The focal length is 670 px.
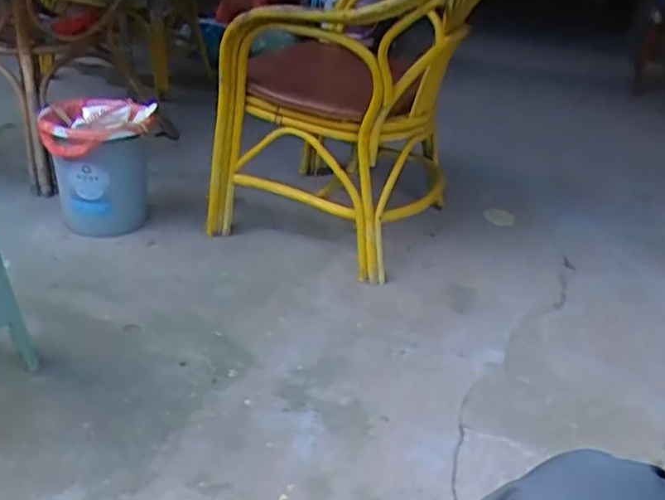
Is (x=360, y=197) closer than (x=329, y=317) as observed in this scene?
No

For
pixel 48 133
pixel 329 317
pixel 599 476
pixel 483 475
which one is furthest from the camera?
pixel 48 133

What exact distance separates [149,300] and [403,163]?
1.037m

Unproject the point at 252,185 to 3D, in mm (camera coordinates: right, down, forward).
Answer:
(-208, -169, 1748)

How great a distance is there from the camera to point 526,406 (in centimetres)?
119.8

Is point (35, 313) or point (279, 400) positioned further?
point (35, 313)

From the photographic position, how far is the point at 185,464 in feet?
3.375

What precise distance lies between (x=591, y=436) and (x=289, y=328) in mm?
617

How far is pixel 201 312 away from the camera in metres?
1.430

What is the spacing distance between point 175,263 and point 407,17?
0.819 metres

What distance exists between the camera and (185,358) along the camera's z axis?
4.100 ft

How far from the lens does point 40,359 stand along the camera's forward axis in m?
1.268

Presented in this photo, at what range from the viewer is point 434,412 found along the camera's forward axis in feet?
3.897

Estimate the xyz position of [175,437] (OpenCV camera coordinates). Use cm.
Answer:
(-25.5, 30.3, 107.4)

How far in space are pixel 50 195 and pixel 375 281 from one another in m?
1.044

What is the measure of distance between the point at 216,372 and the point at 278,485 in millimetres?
307

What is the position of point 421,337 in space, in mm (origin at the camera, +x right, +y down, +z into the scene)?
(180, 177, 1348)

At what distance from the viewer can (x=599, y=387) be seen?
122.9 cm

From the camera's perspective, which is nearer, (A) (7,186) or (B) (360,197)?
(B) (360,197)

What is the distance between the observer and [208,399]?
116.4cm

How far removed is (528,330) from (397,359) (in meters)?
0.306

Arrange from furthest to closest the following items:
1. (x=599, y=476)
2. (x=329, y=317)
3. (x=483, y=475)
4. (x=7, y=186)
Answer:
(x=7, y=186) > (x=329, y=317) > (x=483, y=475) > (x=599, y=476)

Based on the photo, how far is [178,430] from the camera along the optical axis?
1.085 meters
